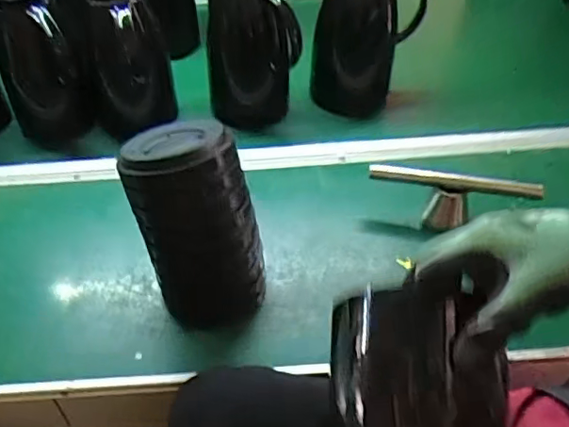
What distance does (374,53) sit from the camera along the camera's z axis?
96.7 cm

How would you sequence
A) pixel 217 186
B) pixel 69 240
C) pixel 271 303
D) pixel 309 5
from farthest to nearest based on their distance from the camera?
pixel 309 5
pixel 69 240
pixel 271 303
pixel 217 186

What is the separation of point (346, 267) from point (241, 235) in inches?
6.40

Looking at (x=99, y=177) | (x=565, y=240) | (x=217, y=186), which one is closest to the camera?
(x=565, y=240)

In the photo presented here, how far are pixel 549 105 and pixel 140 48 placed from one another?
0.933 meters

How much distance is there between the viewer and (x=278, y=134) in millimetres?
875

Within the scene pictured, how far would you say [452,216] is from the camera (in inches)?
27.81

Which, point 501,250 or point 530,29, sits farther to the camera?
point 530,29

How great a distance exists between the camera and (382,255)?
69.5 cm

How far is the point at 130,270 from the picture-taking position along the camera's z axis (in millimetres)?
669

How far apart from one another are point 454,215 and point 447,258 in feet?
1.102

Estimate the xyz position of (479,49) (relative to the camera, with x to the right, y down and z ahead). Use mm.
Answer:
(418, -352, 1276)

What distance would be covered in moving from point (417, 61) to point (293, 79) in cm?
51.4

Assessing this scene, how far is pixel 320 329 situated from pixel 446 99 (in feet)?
2.736

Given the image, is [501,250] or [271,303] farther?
[271,303]

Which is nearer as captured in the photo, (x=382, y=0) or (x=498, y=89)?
(x=382, y=0)

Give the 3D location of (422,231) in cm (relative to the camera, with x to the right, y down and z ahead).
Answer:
(17.3, 2.4, 71.5)

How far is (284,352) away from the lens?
609 mm

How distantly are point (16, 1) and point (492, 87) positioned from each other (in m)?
0.985

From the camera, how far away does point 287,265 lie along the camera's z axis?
68.2cm

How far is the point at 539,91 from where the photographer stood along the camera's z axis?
1.298 metres

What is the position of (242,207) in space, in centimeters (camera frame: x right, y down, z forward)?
(-4.5, -0.5, 58.2)

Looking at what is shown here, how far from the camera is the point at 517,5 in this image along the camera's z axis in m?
1.274
